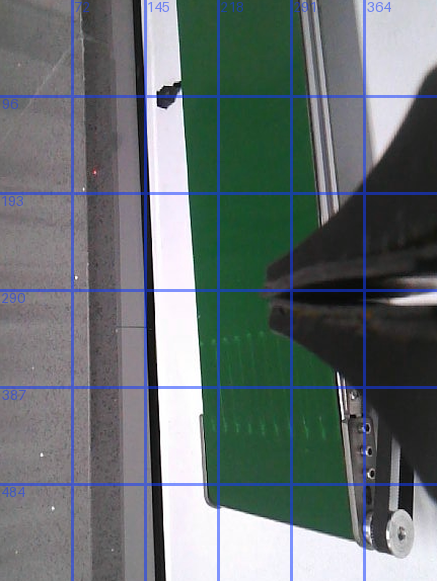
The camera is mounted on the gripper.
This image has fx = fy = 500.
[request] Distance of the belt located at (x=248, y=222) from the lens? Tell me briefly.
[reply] About 416 mm from the camera.
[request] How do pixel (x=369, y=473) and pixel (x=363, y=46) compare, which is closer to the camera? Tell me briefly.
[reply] Pixel (x=369, y=473) sits closer.
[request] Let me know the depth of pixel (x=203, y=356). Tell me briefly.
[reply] Depth: 453 mm.
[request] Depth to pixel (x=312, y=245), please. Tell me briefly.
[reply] Close to 94 mm.
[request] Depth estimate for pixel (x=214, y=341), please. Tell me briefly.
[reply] Pixel (x=214, y=341) sits about 442 mm away.
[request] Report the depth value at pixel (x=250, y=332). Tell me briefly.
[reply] It's 407 mm away.
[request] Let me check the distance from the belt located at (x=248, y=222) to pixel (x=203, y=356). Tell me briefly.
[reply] My estimate is 129 mm.
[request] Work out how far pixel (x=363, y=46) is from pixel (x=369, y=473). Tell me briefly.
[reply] That's roughly 332 mm.
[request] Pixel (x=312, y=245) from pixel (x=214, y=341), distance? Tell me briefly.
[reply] Close to 353 mm.
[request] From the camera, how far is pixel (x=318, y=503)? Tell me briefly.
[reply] 345 mm.
